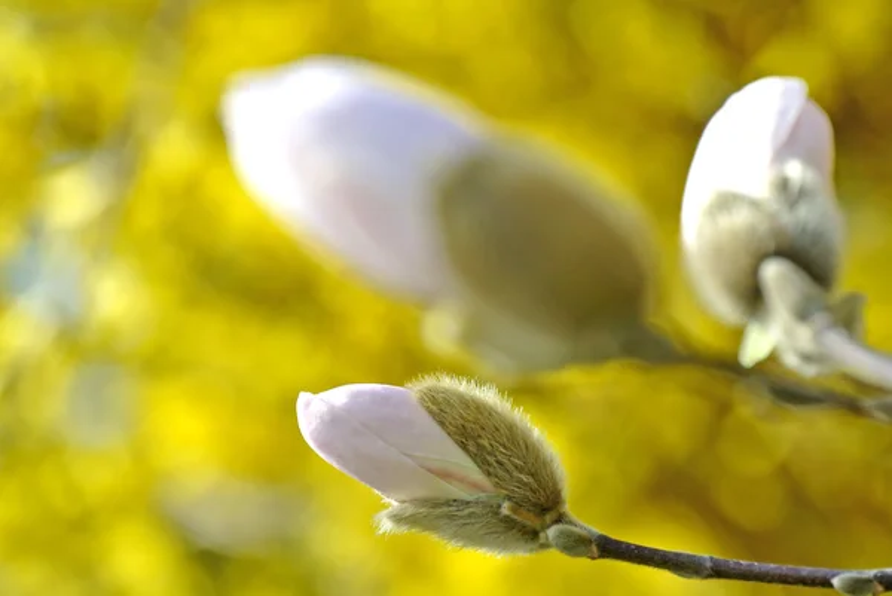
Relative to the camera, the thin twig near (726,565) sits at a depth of 18.5cm.
